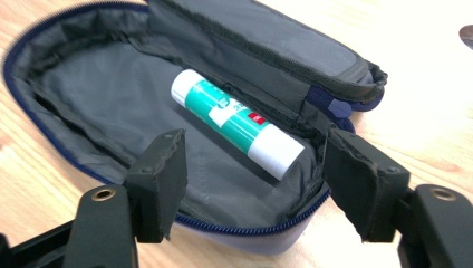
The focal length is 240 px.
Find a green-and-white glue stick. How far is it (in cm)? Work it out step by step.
Position in the image: (237, 123)
Edge pixels: (223, 136), (245, 106)
Size in the image = sqrt((245 - 223)^2 + (136 - 106)^2) = 37 px
Physical size ≈ 2.4 cm
Depth = focal length * physical size / size in the image = 240 * 2.4 / 37 = 15.6 cm
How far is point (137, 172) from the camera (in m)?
0.068
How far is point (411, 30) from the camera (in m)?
0.241
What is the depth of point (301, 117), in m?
0.171
